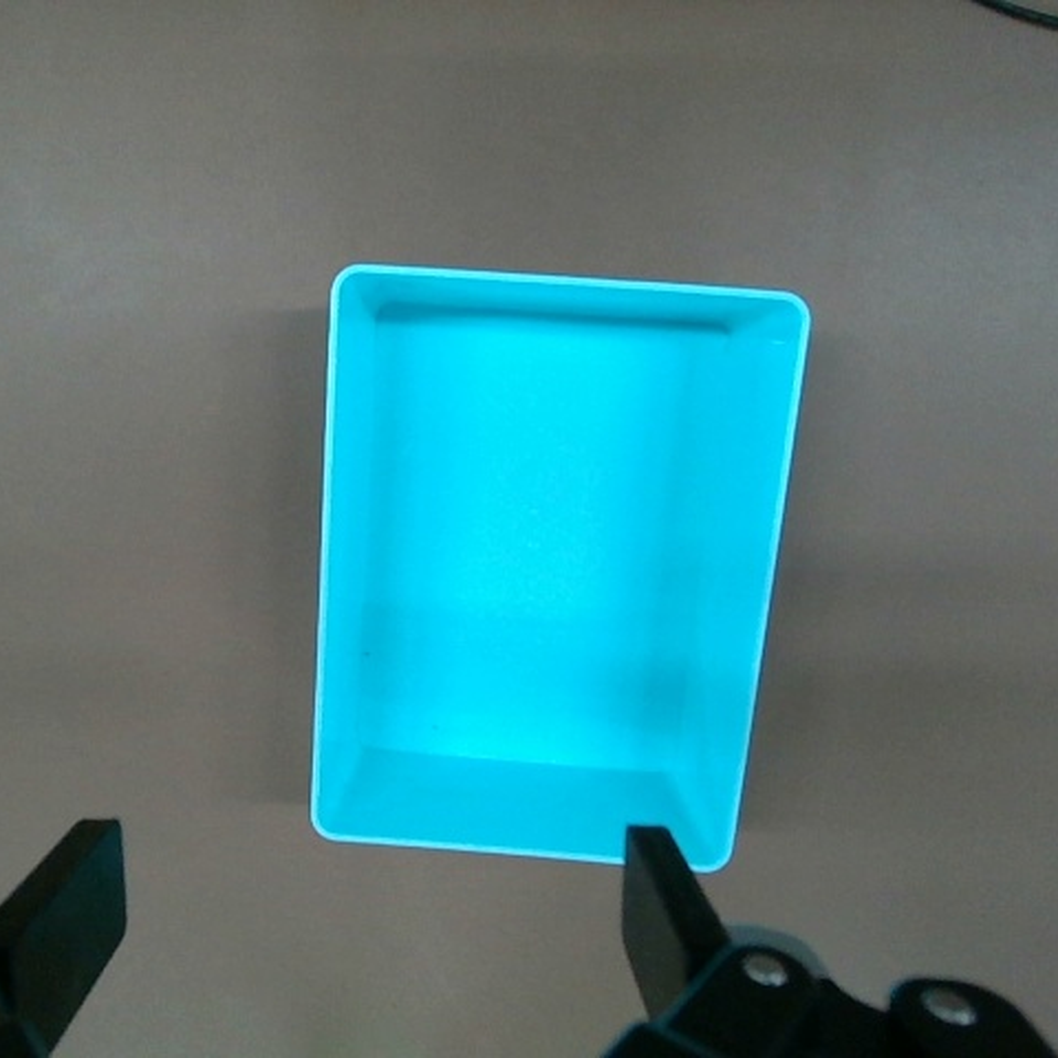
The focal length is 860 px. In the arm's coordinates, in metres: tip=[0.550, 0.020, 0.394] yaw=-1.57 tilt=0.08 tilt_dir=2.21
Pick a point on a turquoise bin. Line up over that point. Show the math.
Turquoise bin: at (355, 552)
Spot straight below the gripper: (455, 523)
Error right in the picture ~ -0.060 m
Error up in the picture ~ -0.012 m
Picture right, in the arm's axes = (cos(yaw), sin(yaw)) = (cos(-1.57), sin(-1.57)) = (0.001, -1.000)
Picture up, in the arm's axes = (-sin(yaw), cos(yaw)) = (1.000, 0.001)
Move = error right * picture right + error up * picture up = -0.060 * (0.001, -1.000) + (-0.012) * (1.000, 0.001) = (-0.012, 0.060) m
Target = tip + move = (0.550, 0.020) + (-0.012, 0.060) = (0.538, 0.080) m
Length of the move = sqrt((-0.012)**2 + 0.060**2) = 0.061 m
Lined up already (within 0.02 m)? 0.061 >= 0.02, so no
